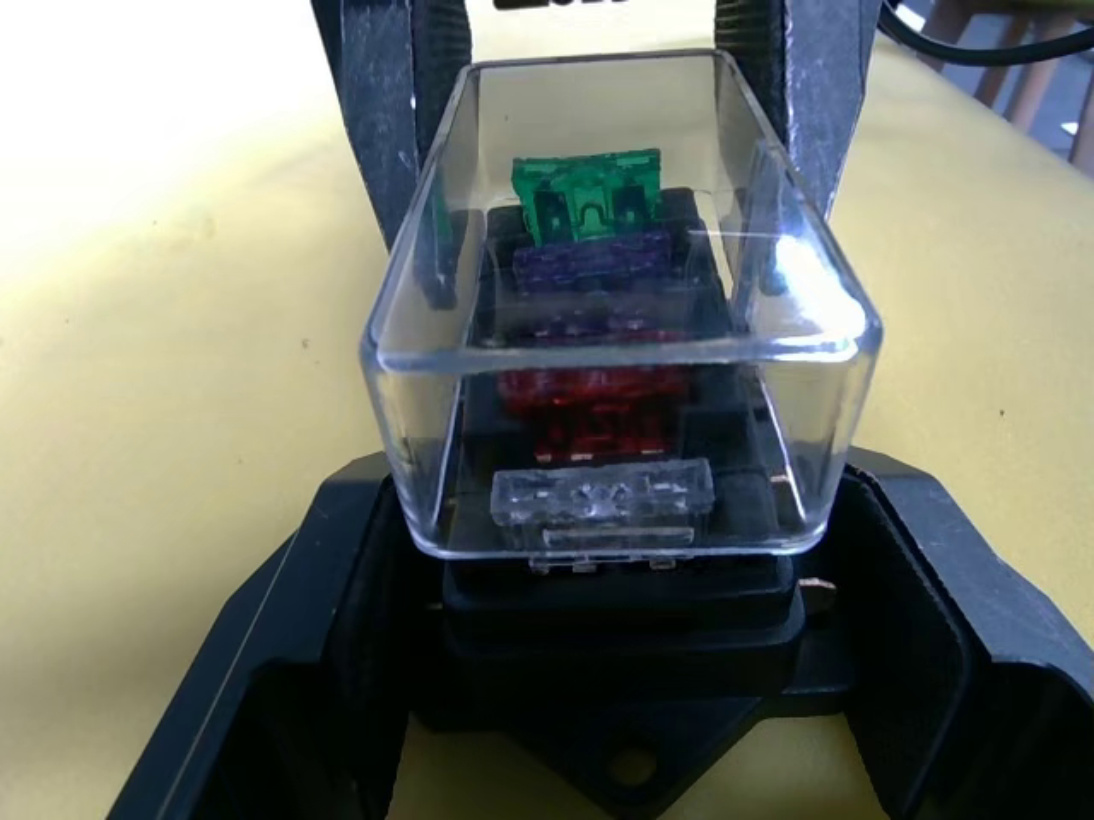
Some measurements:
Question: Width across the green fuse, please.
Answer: approximately 0.4 inches

